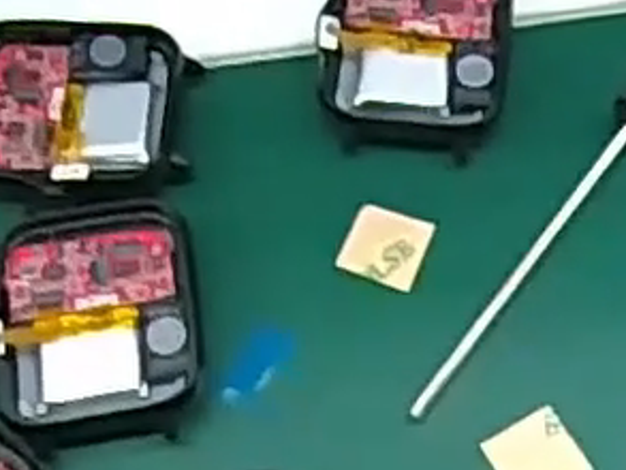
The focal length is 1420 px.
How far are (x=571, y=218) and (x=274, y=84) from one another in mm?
67

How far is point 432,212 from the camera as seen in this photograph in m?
0.28

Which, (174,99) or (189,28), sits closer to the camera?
(174,99)

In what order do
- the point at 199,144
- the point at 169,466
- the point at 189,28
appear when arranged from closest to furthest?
the point at 169,466, the point at 199,144, the point at 189,28

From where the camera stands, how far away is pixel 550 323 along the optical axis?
0.27 meters

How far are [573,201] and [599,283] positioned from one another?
0.058ft

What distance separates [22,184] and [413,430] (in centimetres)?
8.9

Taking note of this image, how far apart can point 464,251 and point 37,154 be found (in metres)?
0.09

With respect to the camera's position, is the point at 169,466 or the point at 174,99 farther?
the point at 174,99

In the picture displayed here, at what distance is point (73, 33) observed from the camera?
0.30m

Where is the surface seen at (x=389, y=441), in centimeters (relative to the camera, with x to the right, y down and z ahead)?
(1.4, 3.7, 26.0)

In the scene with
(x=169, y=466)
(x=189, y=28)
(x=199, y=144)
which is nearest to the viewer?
(x=169, y=466)

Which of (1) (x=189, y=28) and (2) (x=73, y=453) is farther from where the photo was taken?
(1) (x=189, y=28)

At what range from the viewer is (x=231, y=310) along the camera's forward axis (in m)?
0.27

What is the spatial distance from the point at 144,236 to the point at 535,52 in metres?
0.09

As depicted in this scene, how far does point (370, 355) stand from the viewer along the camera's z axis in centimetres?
26.9

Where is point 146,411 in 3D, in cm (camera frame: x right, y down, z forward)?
(-3.0, 3.2, 26.1)

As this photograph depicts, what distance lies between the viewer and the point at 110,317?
0.27 m

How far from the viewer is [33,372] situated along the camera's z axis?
26.6cm

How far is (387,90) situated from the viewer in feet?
0.94

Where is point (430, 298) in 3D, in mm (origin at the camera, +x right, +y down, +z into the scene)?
(23, 12, 274)

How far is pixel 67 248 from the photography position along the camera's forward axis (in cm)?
27.4

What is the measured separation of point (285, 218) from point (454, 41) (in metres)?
0.05
